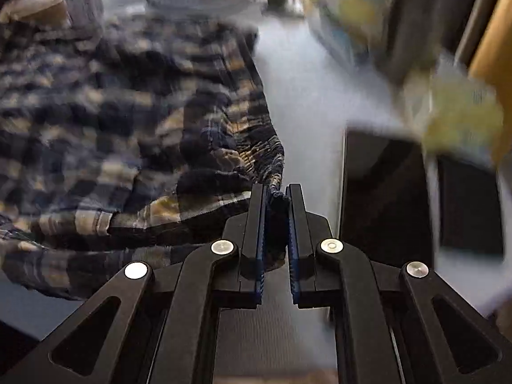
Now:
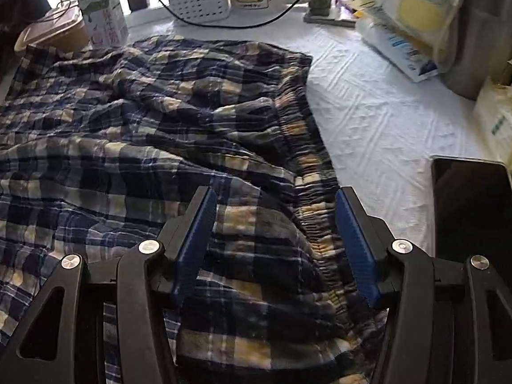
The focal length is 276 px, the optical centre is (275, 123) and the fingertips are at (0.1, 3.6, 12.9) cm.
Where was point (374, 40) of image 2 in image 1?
[320, 30]
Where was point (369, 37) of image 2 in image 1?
[316, 28]
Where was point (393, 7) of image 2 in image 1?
[335, 5]
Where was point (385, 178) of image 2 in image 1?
[306, 144]
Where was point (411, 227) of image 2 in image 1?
[324, 188]
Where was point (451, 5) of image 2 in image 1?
[385, 6]
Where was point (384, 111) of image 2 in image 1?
[316, 87]
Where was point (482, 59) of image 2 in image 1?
[412, 52]
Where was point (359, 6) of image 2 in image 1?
[309, 2]
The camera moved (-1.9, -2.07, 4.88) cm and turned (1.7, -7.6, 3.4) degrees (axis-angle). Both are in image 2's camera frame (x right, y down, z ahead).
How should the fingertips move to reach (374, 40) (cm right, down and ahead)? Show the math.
Same point in image 1: (320, 30)
Lens distortion: too large to triangulate
Depth ≈ 31.2 cm
Right of the camera ≈ 12.1 cm
Down from the camera ≈ -10.1 cm
Offset = (right, down, depth) - fingertips = (12.1, -10.1, 31.2) - (0.1, 3.6, 12.9) = (12.0, -13.7, 18.3) cm
Would closing now pinch that exact spot? no
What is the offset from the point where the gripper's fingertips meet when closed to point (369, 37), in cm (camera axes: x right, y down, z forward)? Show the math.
Same point in image 1: (316, 28)
Lens distortion: too large to triangulate
Depth ≈ 32.0 cm
Right of the camera ≈ 11.8 cm
Down from the camera ≈ -10.8 cm
Offset = (right, down, depth) - fingertips = (11.8, -10.8, 32.0) - (0.1, 3.6, 12.9) = (11.7, -14.4, 19.1) cm
Would closing now pinch that exact spot? no
